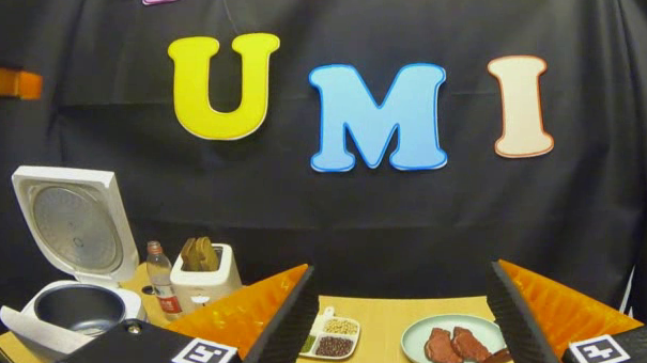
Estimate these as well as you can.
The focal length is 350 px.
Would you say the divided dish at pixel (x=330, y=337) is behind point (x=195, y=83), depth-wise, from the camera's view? No.
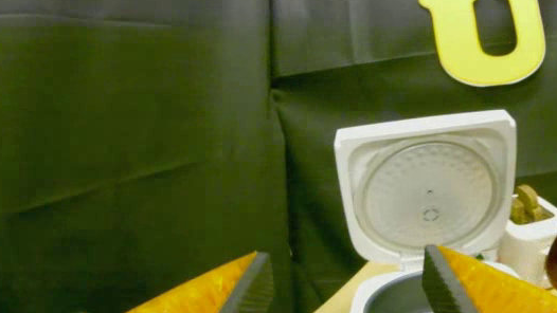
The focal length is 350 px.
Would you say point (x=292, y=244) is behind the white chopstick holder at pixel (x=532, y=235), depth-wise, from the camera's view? Yes.
